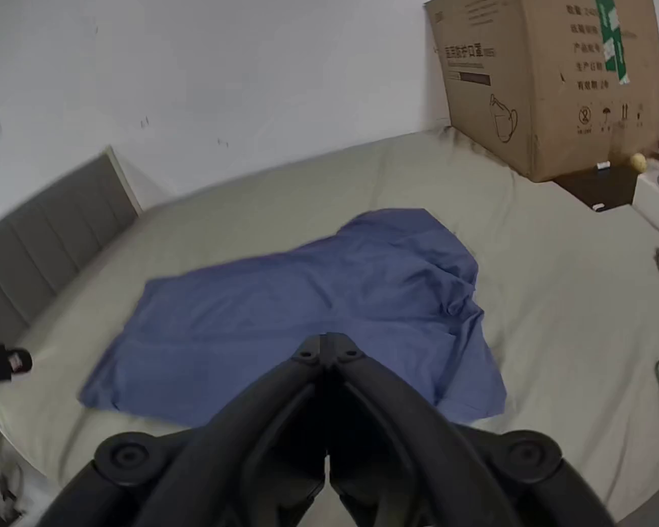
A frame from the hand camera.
What's the spatial distance between point (524, 213) and point (177, 104) in cm?

126 cm

is point (496, 393) more distant from the lens than point (185, 377)
(Y/N)

N

Report the depth value at point (177, 104). Use cm.

96 cm

Distance from point (220, 4) to point (474, 384) in cm?

130 cm

Point (220, 4) further away than point (385, 347)? (Y/N)

Y

